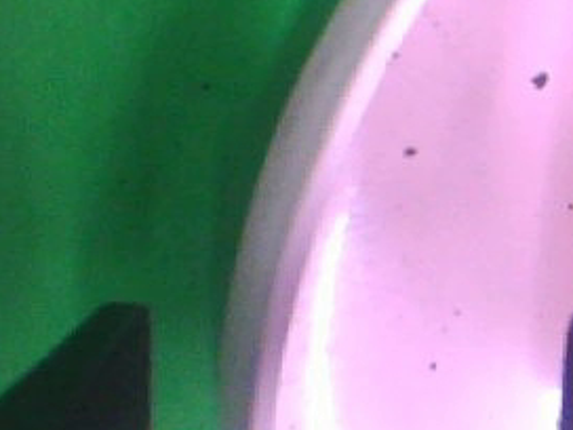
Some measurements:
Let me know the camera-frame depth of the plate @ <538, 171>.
Approximately 6.3 inches.
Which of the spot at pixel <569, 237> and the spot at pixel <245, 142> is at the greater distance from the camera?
The spot at pixel <569, 237>.
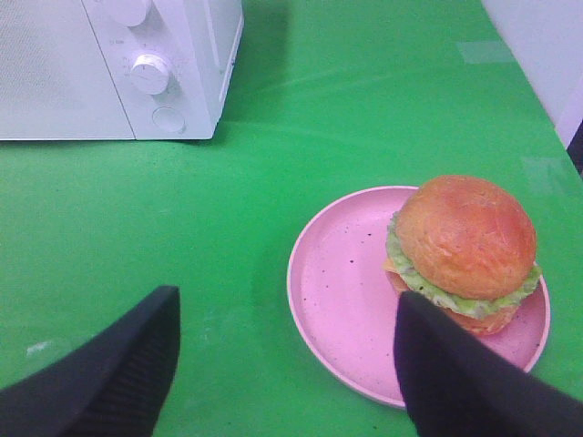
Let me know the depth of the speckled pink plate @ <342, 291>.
Approximately 15.9 inches.
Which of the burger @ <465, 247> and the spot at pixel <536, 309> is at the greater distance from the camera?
The spot at pixel <536, 309>.
